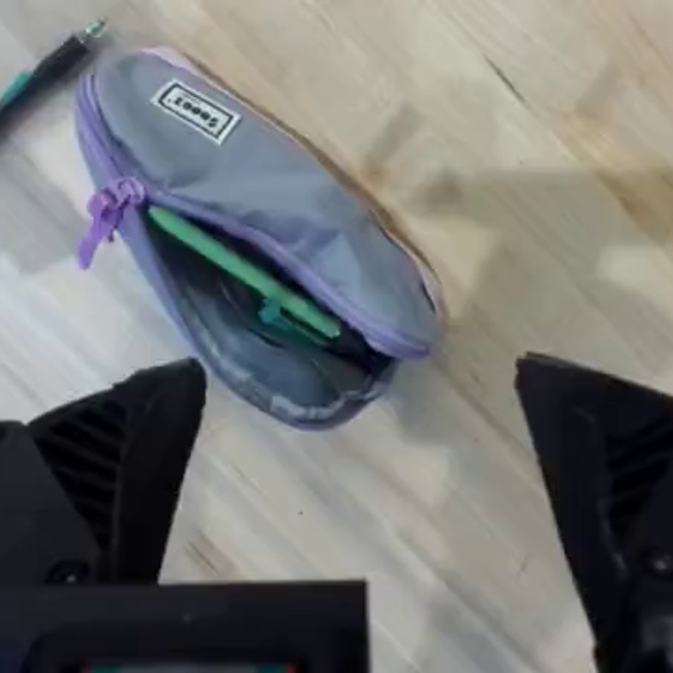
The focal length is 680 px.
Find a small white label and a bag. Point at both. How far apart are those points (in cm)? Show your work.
Small white label: pixel (212, 120), depth ~ 33.4 cm
Bag: pixel (187, 156), depth ~ 32.0 cm
Offset across the image ~ 2.3 cm
Depth offset = 33.4 - 32.0 = 1.4 cm
Total distance = sqrt(offset across the image**2 + depth offset**2) = sqrt(2.3**2 + 1.4**2) = 2.7 cm
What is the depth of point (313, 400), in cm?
33.5
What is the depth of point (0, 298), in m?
0.429
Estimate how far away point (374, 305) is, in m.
0.305
